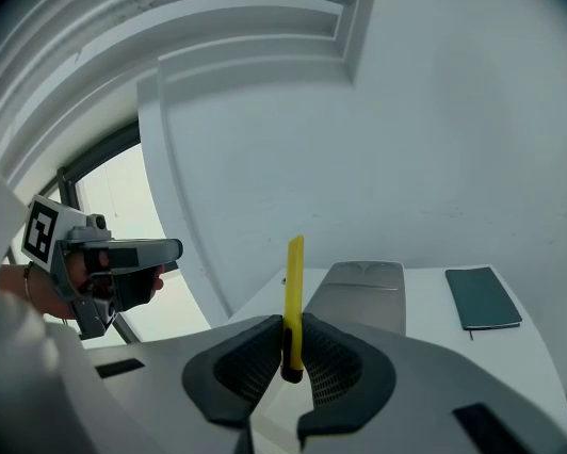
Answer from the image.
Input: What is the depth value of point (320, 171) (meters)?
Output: 0.705
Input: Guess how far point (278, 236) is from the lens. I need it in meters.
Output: 0.713
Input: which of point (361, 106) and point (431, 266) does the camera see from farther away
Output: point (361, 106)
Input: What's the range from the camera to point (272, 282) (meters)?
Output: 0.615
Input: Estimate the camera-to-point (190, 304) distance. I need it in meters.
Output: 0.930
